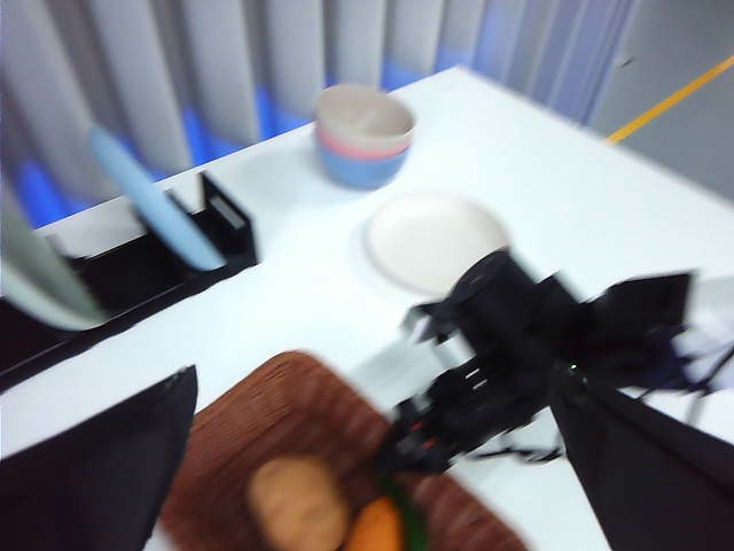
Question: Work out how far the cream plate at [435, 234] is from the camera's viewpoint.
Answer: Around 755 millimetres.

Question: whats closer to the camera point [143, 25] or point [630, 404]
Answer: I'd say point [630, 404].

Question: How far does the camera sit from point [498, 472]?
Answer: Roughly 531 millimetres from the viewpoint.

Question: What's the depth to point [653, 513]?
Answer: Its depth is about 93 millimetres.

Question: Can you tell how far point [278, 418] is from the camera?
Answer: Approximately 537 millimetres.

Question: Estimate the camera's range to point [713, 223].
Answer: Maybe 845 millimetres.

Question: Work out how far point [506, 515] is from the camera's viewpoint.
Answer: It's roughly 502 millimetres from the lens.

